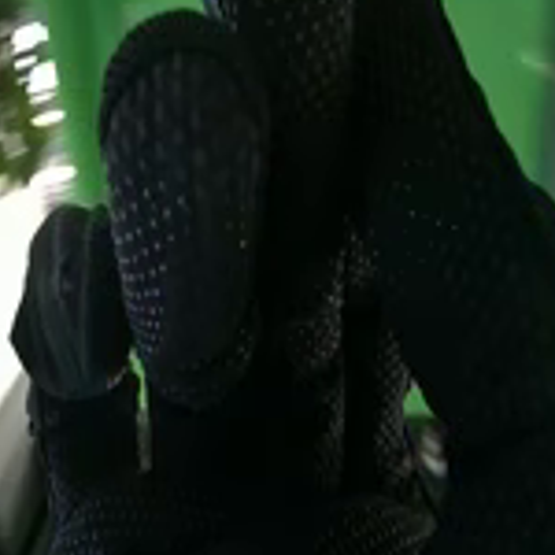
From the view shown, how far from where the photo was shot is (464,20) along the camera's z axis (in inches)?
42.51

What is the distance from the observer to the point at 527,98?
114.1cm

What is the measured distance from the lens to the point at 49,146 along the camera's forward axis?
2542 millimetres

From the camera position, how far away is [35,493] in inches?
114.13

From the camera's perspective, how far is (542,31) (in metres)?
1.100

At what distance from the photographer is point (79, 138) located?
4.152 feet

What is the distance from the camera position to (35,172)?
249.2 cm

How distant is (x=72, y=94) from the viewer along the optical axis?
1218 millimetres

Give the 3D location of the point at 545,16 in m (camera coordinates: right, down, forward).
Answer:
(0.661, -0.367, 1.093)

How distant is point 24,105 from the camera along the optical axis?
234.1 cm
